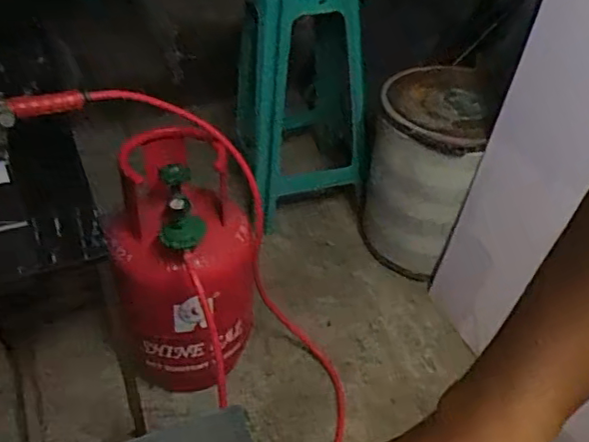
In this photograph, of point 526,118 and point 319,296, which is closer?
point 526,118

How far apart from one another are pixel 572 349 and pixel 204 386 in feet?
4.013

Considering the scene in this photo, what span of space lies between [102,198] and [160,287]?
0.199 metres

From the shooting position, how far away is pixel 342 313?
1613 mm

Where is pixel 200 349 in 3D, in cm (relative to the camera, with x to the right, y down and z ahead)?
(-19.8, 27.0, 126.9)

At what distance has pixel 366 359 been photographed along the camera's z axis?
4.947 feet

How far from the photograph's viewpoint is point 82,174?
1.053 m

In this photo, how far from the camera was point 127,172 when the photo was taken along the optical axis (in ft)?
3.685

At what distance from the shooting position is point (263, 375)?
1436 mm

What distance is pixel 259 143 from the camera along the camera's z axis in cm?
227.7

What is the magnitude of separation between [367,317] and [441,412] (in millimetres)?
1291

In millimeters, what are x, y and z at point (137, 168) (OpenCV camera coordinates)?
(-295, -98, 1131)

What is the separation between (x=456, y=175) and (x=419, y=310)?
384mm

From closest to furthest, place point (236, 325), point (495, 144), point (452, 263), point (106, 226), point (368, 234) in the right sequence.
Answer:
point (106, 226)
point (236, 325)
point (495, 144)
point (452, 263)
point (368, 234)

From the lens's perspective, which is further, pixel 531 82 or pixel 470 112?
pixel 470 112

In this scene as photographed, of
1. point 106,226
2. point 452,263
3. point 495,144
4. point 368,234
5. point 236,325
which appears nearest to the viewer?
point 106,226

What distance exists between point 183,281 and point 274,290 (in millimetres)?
523

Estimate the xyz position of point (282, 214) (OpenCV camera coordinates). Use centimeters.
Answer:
(-3.9, -2.0, 186.2)

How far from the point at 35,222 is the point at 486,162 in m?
1.035

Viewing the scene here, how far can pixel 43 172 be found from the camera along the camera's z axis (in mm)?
1013

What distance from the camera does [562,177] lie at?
1.496m

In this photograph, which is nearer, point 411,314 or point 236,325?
point 236,325

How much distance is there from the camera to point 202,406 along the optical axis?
4.531 ft
